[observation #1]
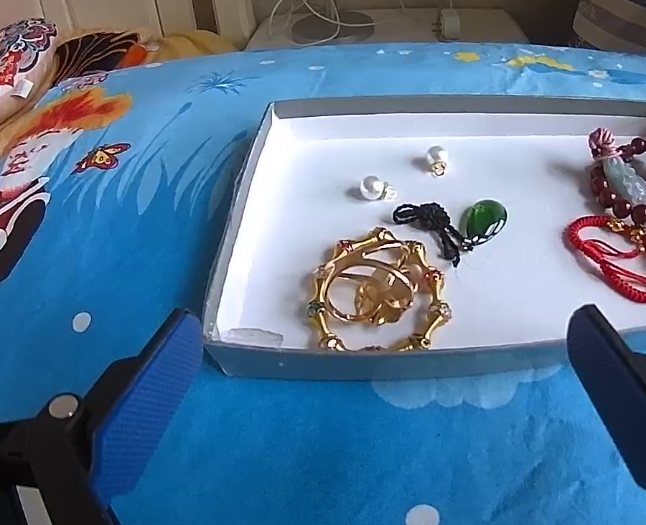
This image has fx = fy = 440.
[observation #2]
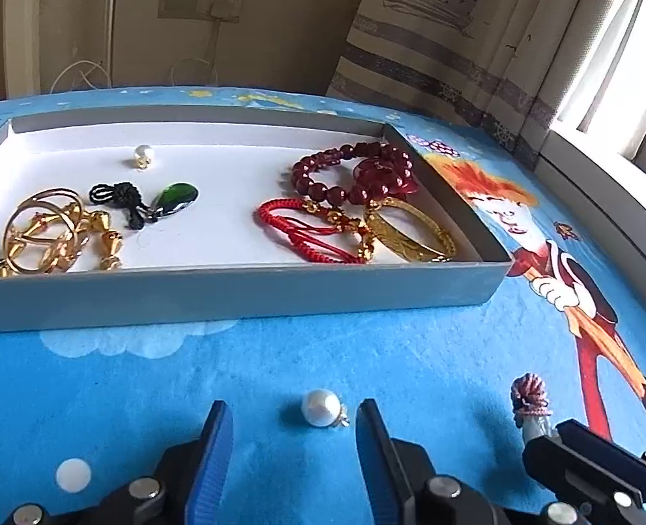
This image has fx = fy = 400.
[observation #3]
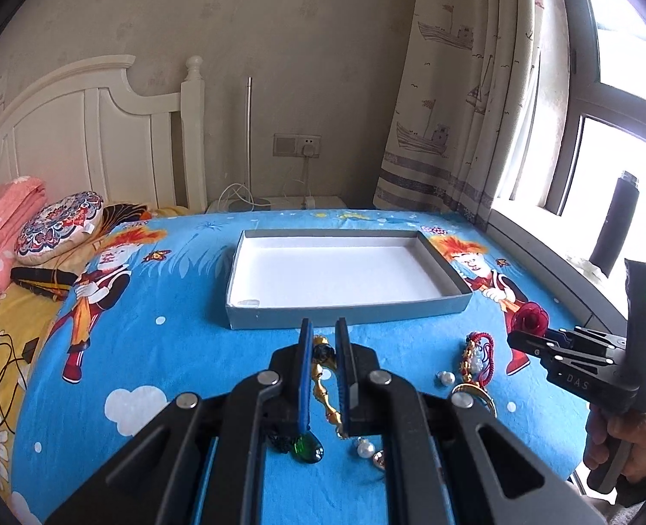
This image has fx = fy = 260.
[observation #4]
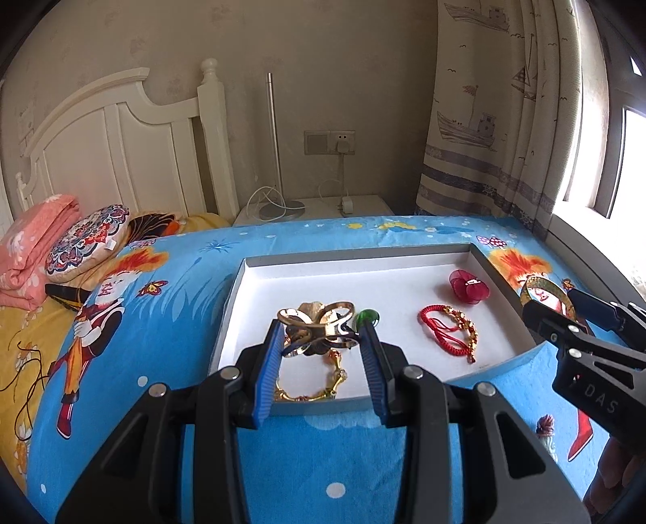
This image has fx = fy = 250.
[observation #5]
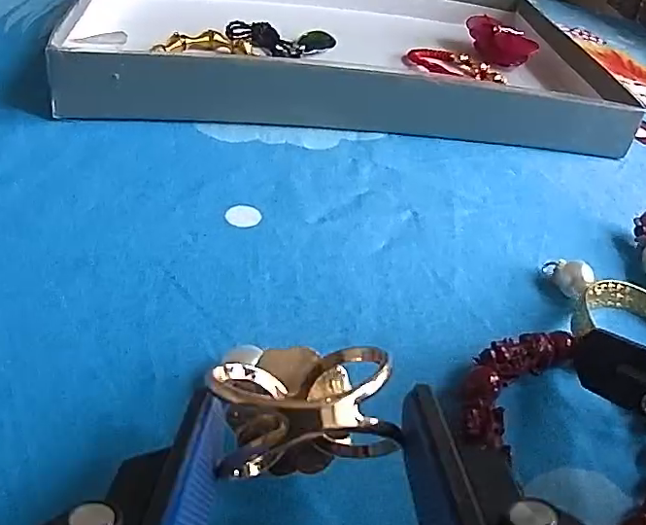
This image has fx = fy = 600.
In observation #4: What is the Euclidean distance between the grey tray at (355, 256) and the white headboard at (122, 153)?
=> 1000 millimetres
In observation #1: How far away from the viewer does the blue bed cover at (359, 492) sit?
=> 159 millimetres
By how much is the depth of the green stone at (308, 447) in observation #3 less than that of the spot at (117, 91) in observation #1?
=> 194 millimetres
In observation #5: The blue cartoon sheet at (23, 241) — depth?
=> 186 millimetres
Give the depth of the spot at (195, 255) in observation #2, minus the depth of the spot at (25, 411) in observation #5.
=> 45 millimetres
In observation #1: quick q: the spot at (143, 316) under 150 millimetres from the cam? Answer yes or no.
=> No
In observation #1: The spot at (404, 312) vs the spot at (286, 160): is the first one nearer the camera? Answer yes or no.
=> Yes
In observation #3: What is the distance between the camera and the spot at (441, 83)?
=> 594 millimetres
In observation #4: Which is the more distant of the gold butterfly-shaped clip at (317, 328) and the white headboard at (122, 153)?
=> The white headboard
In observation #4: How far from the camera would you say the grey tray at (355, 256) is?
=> 287 millimetres
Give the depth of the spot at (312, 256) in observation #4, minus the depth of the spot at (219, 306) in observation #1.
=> 98 millimetres
